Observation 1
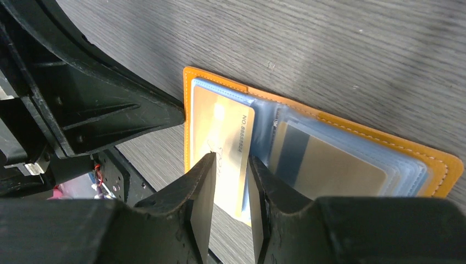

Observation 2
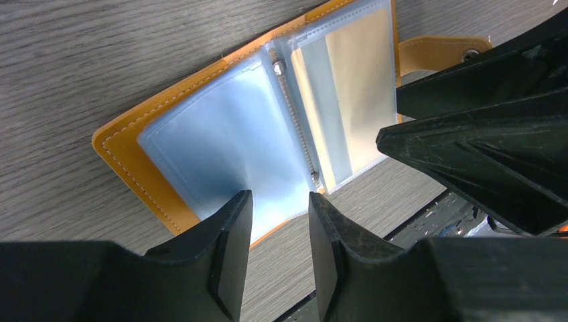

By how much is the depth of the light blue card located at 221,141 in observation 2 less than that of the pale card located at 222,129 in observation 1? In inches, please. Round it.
1 inch
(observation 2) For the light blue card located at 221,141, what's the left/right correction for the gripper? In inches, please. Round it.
1 inch left
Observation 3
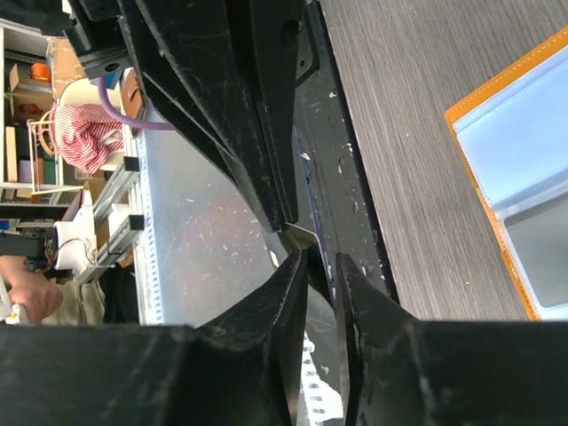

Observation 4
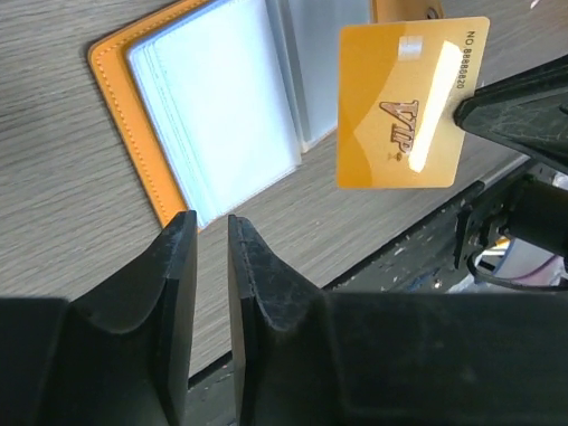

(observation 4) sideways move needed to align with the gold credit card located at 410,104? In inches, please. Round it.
3 inches right
